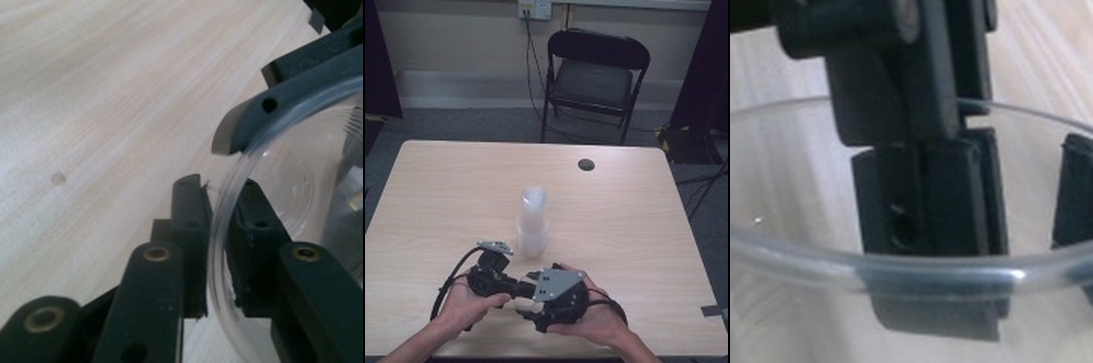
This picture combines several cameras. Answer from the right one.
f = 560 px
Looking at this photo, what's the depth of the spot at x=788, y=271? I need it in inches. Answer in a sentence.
In camera coordinates, the spot at x=788, y=271 has a depth of 2.5 inches.
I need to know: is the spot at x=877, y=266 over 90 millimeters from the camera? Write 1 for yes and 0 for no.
0
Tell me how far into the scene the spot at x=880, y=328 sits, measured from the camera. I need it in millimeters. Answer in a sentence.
The spot at x=880, y=328 lies at roughly 67 millimeters from the camera.
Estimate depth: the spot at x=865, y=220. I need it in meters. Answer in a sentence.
The spot at x=865, y=220 lies at roughly 0.097 meters from the camera.
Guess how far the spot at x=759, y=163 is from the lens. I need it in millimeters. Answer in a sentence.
Looking through the camera, the spot at x=759, y=163 is about 129 millimeters away.
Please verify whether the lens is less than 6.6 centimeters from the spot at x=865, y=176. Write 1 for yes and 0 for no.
0
